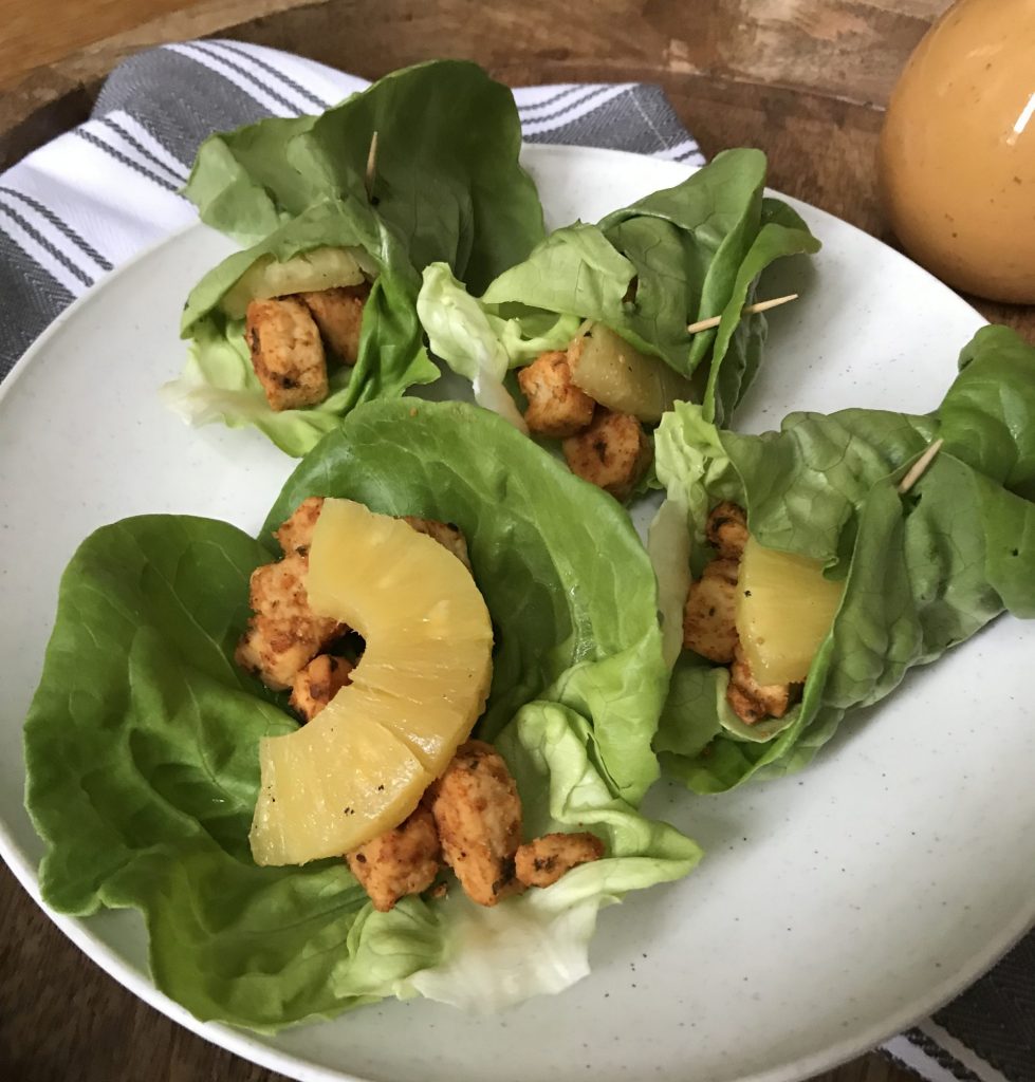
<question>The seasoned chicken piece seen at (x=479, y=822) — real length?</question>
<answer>1.5 inches</answer>
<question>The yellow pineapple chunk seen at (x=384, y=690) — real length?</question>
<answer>3.1 inches</answer>
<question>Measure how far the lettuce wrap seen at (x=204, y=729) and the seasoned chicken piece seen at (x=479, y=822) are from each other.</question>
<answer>2.9 inches</answer>
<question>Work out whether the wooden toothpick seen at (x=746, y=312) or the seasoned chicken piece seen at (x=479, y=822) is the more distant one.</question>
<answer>The wooden toothpick</answer>
